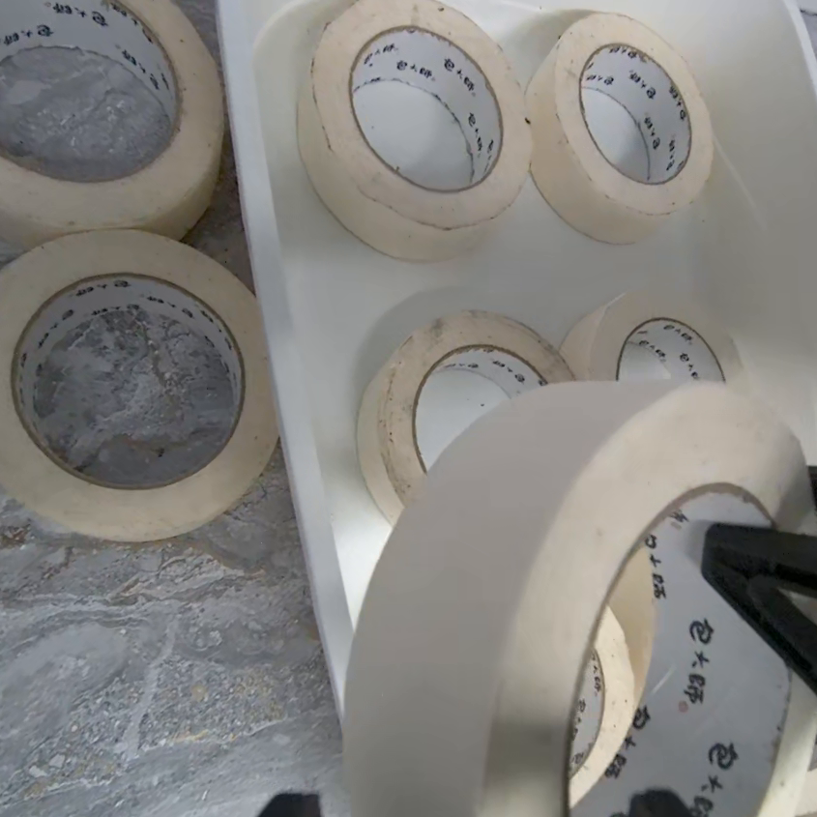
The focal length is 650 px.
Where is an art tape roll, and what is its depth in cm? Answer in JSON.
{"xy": [395, 39], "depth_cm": 32.0}
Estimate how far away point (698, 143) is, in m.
0.391
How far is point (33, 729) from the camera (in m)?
0.249
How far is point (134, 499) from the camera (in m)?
0.243
